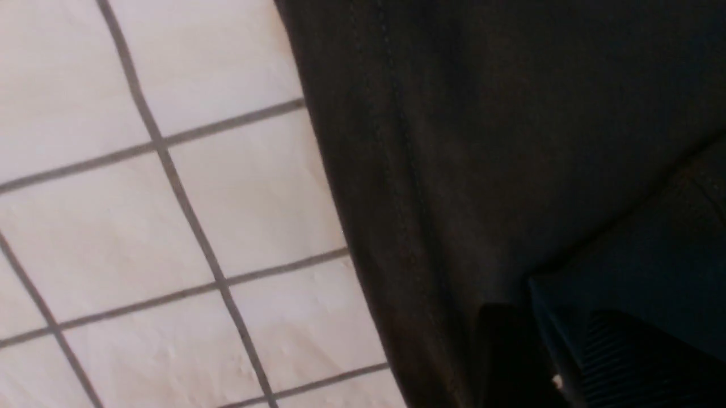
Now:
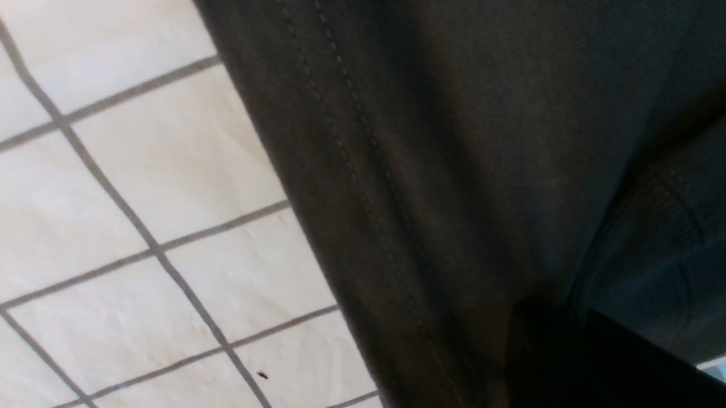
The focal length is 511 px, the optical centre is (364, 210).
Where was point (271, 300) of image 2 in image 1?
[324, 350]
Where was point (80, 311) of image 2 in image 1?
[132, 340]
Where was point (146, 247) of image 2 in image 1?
[212, 279]
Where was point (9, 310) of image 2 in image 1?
[63, 332]
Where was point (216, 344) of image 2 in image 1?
[260, 393]
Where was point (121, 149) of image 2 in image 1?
[209, 177]
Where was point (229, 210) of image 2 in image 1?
[300, 250]
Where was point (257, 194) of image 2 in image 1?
[328, 236]
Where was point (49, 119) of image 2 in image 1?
[148, 139]
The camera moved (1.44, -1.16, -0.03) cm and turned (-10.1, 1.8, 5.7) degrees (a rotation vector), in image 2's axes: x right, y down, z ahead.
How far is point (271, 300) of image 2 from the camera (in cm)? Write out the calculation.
In image 1: (324, 350)
Lens distortion: small
Without the rotation = (324, 350) rotated by (10.1, -1.8, -5.7) degrees = (319, 261)
Shift in x = 319 - 271 = 48 px
Pixels from centre = 319 - 364 = -45 px
Depth = (focal length * move right - pixels from centre * move ahead) / shift = (511 * 1.44 - (-45) * (-0.03)) / 48 = (735.84 - 1.35) / 48 = 734.49 / 48 = 15.3 cm
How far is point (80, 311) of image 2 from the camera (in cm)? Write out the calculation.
In image 1: (132, 340)
Lens distortion: small
Without the rotation = (132, 340) rotated by (10.1, -1.8, -5.7) degrees = (130, 271)
Shift in x = 130 - 80 = 50 px
Pixels from centre = 130 - 364 = -234 px
Depth = (focal length * move right - pixels from centre * move ahead) / shift = (511 * 1.44 - (-234) * (-0.03)) / 50 = (735.84 - 7.02) / 50 = 728.82 / 50 = 14.6 cm
